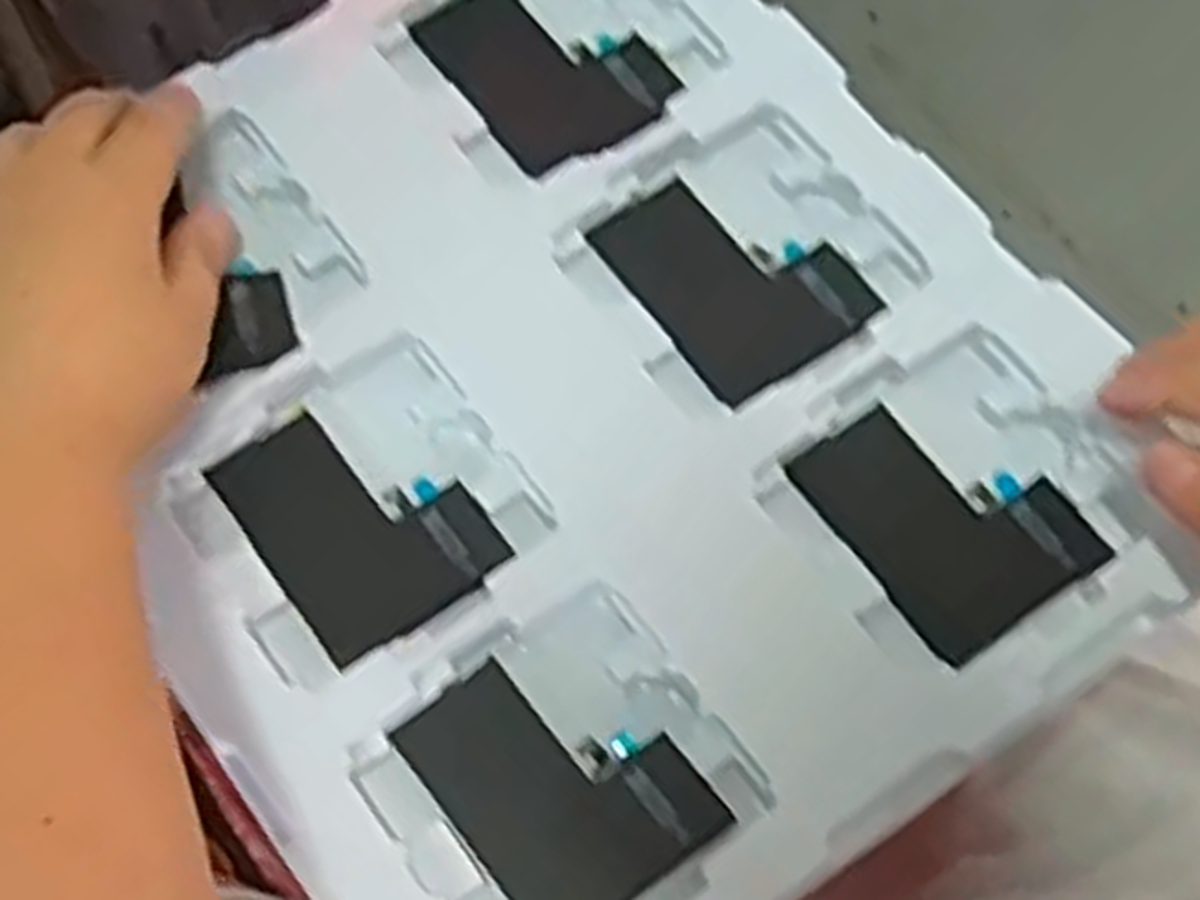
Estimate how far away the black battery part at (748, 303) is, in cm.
44.1
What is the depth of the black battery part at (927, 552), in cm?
41.4
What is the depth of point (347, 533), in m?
0.413
